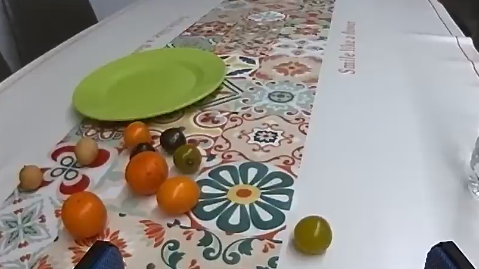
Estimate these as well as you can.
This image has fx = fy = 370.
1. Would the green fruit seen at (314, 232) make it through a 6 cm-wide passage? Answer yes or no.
Yes.
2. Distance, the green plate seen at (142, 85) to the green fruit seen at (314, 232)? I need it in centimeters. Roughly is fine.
36
